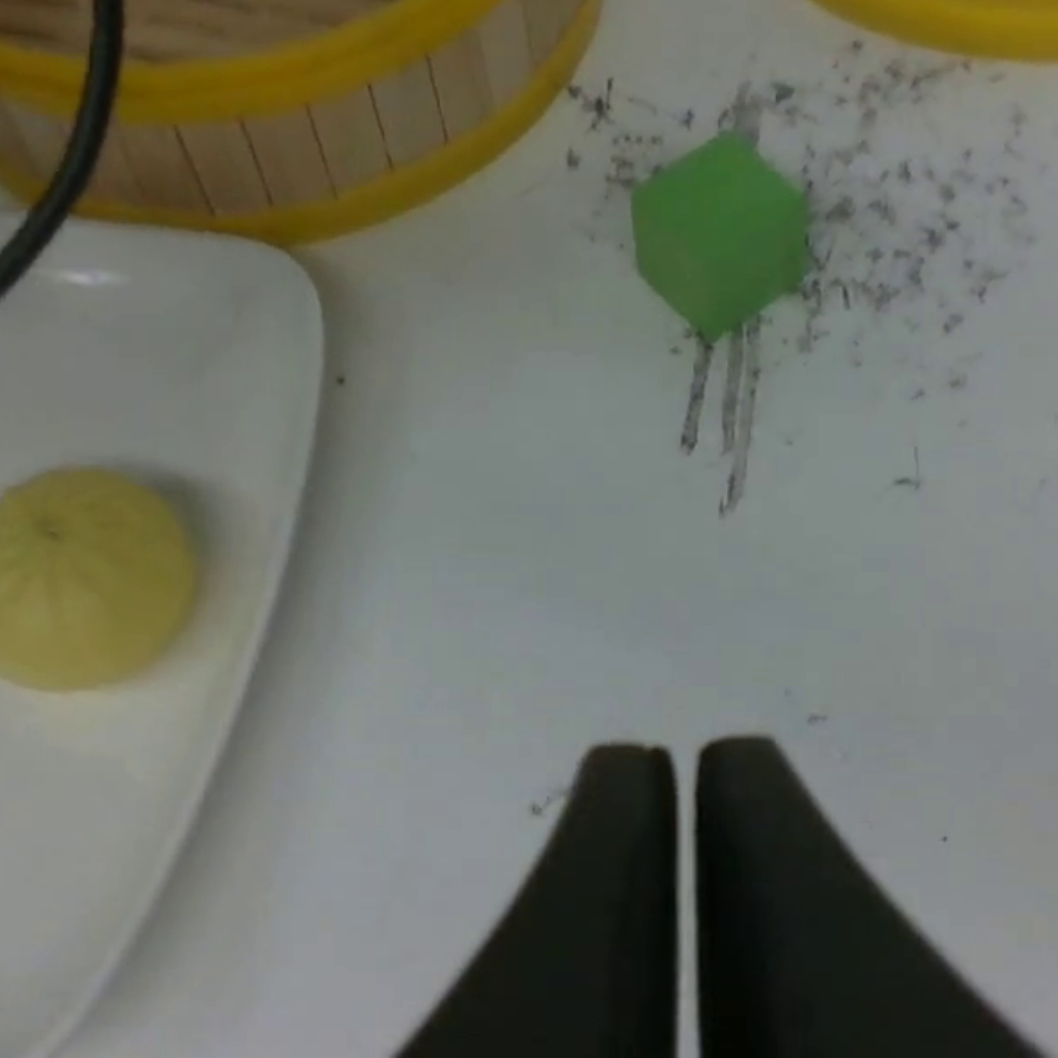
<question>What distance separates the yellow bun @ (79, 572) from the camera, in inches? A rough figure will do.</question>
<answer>15 inches</answer>
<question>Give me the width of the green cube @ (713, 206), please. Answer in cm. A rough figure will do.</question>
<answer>5 centimetres</answer>
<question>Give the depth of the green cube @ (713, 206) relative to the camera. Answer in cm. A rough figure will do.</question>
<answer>42 centimetres</answer>
